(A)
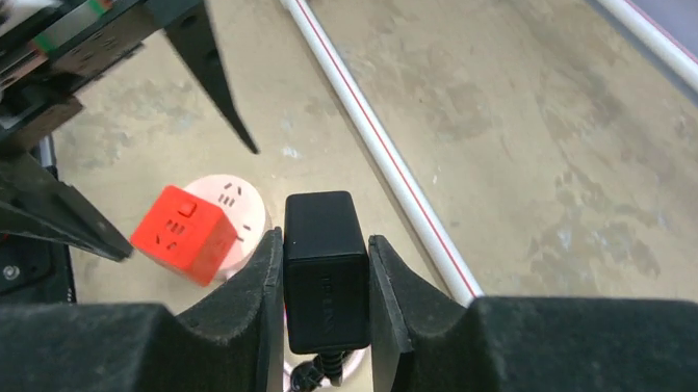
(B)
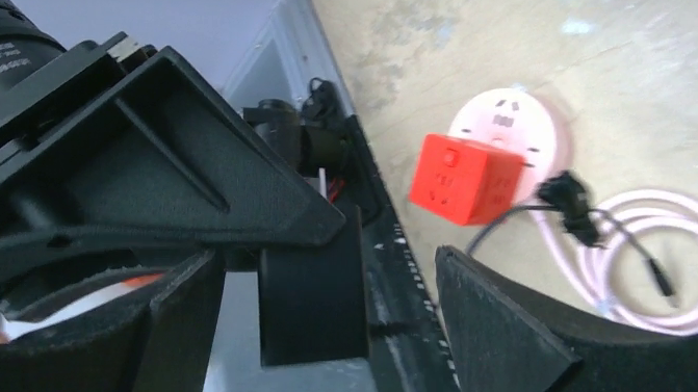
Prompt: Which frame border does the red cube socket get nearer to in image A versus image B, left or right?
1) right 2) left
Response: 2) left

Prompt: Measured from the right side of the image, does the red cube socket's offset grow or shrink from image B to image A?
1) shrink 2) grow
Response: 2) grow

